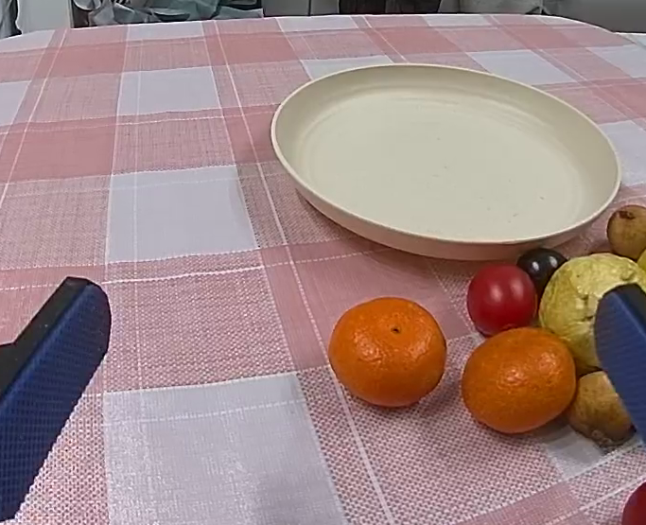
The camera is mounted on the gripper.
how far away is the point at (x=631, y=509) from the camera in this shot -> The camera is 15.2 centimetres from the point at (x=631, y=509).
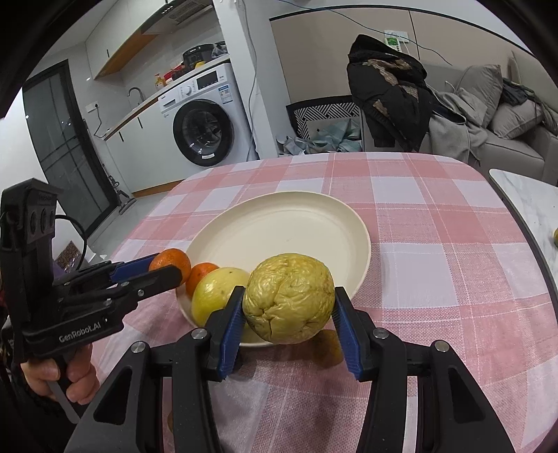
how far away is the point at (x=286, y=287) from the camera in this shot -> The camera is 9.2 centimetres from the point at (x=286, y=287).
